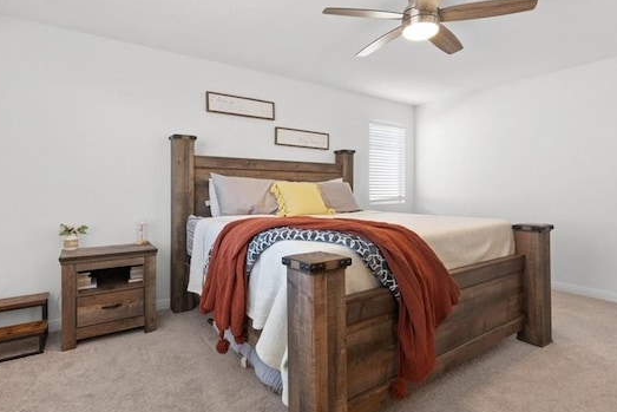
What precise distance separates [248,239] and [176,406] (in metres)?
0.88

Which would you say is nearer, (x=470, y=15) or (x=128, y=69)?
(x=470, y=15)

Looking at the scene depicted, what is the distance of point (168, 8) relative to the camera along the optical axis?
246 centimetres

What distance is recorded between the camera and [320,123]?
4244 mm

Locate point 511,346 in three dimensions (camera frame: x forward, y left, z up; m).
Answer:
(2.34, -1.38, -0.95)

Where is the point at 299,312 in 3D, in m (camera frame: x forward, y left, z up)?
(1.31, 0.03, -0.39)

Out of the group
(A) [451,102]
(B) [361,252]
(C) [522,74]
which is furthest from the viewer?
(A) [451,102]

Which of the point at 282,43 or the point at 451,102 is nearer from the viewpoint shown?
the point at 282,43

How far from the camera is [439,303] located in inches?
66.0

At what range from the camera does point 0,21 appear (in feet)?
8.48

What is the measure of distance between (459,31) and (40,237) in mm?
3679

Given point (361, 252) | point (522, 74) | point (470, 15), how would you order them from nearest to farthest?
point (361, 252)
point (470, 15)
point (522, 74)

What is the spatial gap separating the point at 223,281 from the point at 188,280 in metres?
1.43

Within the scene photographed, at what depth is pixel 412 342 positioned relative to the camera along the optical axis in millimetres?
1538

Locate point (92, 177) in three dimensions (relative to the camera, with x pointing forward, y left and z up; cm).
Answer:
(293, 177, 24)

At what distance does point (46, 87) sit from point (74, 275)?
1494mm

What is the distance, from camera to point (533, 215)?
3.88 meters

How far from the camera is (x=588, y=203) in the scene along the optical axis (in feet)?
11.3

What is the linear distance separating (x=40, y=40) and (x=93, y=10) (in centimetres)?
59

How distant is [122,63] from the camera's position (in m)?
3.02

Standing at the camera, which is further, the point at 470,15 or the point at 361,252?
the point at 470,15

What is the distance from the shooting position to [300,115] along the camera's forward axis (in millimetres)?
4068

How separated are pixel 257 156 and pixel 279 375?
2483mm
